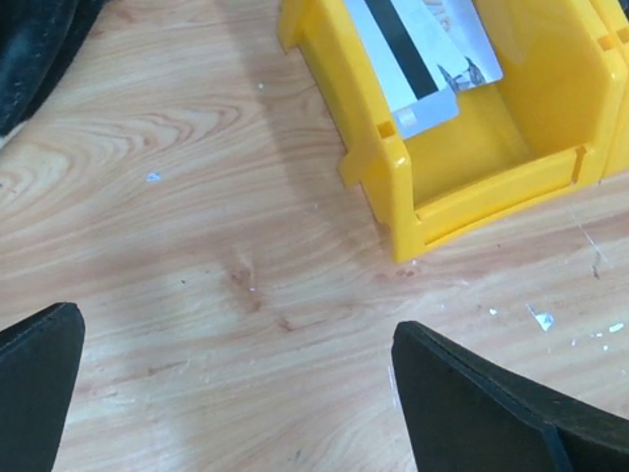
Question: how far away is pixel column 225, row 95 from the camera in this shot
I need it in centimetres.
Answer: 32.8 cm.

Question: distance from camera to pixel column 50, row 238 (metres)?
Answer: 0.295 m.

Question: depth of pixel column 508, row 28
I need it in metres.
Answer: 0.321 m.

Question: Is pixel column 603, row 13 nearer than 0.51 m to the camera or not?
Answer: Yes.

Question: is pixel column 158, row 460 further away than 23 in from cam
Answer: No.

